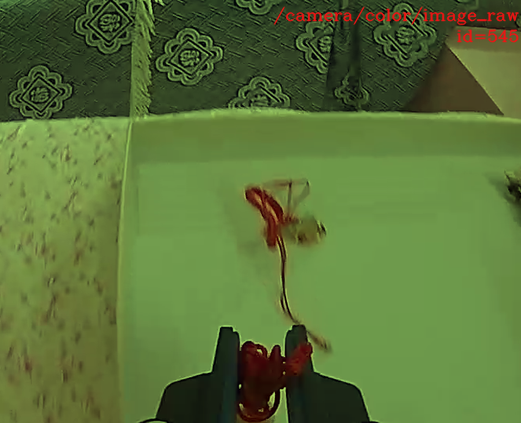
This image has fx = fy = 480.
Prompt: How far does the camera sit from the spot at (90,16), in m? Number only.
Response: 0.487

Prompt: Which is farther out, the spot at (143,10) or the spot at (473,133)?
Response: spot at (143,10)

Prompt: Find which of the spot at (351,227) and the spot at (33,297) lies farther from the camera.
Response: spot at (351,227)

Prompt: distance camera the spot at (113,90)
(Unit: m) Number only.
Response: 0.567

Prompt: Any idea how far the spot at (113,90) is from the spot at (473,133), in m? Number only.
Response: 0.432

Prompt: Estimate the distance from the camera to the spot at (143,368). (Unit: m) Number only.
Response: 0.205

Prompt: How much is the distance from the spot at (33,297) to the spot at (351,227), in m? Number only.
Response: 0.172

